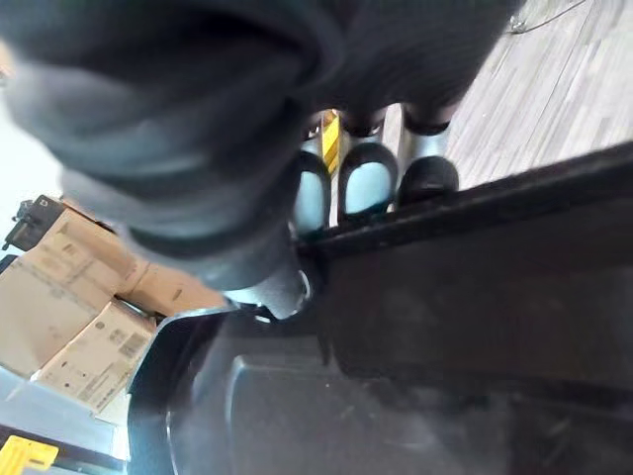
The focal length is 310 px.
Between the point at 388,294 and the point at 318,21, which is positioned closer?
the point at 318,21

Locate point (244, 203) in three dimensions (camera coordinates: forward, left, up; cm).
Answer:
(6.9, 1.3, 1.1)

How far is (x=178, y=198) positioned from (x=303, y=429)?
10.1cm

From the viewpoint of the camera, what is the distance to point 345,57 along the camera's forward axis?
0.062 m

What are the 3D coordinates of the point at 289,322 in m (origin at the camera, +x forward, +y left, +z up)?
(0.126, 0.005, -0.027)

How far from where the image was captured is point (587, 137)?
0.868m

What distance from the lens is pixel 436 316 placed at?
96 mm

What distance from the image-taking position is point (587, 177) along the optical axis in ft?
0.235

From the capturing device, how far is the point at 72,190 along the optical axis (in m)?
0.060

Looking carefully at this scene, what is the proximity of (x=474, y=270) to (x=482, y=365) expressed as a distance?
0.027 m

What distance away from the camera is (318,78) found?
64 mm

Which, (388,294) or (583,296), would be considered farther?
(388,294)

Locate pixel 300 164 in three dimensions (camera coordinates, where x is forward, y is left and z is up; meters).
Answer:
(0.085, 0.000, 0.024)

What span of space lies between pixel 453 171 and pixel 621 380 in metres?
0.069

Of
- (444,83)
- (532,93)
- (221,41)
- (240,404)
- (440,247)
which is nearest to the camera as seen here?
(221,41)

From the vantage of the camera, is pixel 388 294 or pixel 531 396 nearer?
pixel 531 396

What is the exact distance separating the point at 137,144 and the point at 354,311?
0.274ft

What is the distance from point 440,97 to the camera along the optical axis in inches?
3.17

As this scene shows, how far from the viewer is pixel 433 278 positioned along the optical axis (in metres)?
0.097

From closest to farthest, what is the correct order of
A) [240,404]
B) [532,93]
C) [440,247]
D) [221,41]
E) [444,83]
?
[221,41] → [444,83] → [440,247] → [240,404] → [532,93]

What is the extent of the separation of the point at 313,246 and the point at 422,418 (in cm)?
6.5

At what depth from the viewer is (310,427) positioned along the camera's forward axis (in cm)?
11.9

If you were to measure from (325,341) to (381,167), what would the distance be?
0.065 m
